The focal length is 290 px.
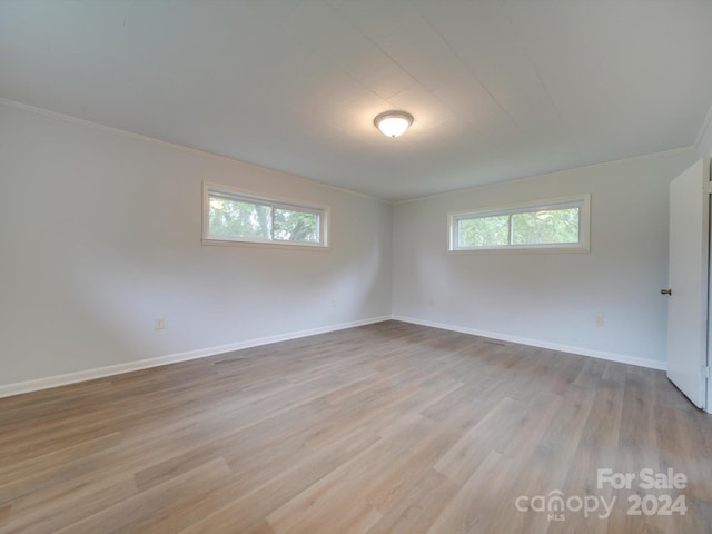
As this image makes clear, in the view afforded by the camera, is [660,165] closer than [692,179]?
No

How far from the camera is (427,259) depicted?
210 inches

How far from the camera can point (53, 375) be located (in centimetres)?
255

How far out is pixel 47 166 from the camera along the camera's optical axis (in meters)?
2.51

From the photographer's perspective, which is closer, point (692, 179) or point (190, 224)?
point (692, 179)

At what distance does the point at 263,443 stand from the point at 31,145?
3.14 m

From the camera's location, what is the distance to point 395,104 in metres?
2.29

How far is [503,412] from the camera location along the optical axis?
2223 mm

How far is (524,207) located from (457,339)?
2190 mm

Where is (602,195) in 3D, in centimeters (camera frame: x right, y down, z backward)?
(305, -89, -352)

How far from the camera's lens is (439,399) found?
7.89 ft

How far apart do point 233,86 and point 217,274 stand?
2169 mm

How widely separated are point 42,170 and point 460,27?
3.47 m

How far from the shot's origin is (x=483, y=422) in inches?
81.8

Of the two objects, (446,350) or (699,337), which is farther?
(446,350)

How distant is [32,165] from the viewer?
245cm

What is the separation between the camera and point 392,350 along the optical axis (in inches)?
147

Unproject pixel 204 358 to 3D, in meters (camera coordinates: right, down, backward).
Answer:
(-1.77, 1.07, -3.33)

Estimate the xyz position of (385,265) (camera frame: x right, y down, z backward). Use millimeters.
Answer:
(598, -34, -5781)

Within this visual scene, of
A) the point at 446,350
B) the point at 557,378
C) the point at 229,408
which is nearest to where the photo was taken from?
the point at 229,408

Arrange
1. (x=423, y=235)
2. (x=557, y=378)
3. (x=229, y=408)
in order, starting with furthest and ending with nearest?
(x=423, y=235), (x=557, y=378), (x=229, y=408)

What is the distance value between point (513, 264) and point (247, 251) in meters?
3.83

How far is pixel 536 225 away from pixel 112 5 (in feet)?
15.6
